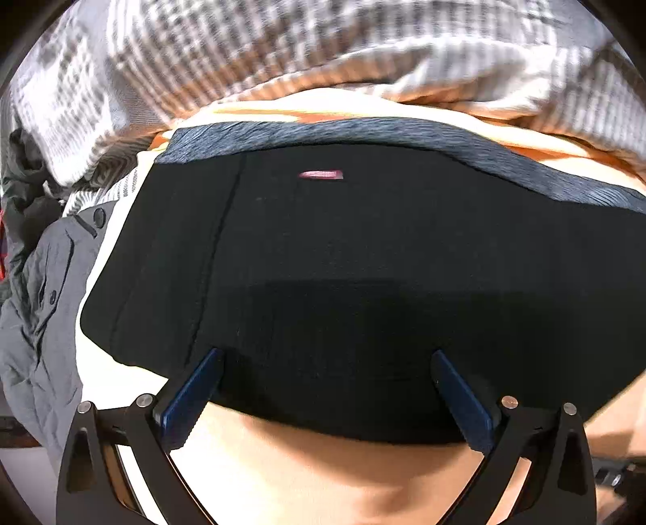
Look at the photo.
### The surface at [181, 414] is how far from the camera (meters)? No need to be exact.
I'd say 0.07 m.

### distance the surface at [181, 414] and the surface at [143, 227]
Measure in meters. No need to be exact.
Somewhere around 0.15 m.

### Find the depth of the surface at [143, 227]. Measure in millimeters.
I'd estimate 150 mm.

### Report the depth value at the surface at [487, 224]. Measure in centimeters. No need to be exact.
I'd say 12 cm.

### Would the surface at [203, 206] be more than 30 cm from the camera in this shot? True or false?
False

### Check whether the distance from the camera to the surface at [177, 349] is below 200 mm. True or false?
True

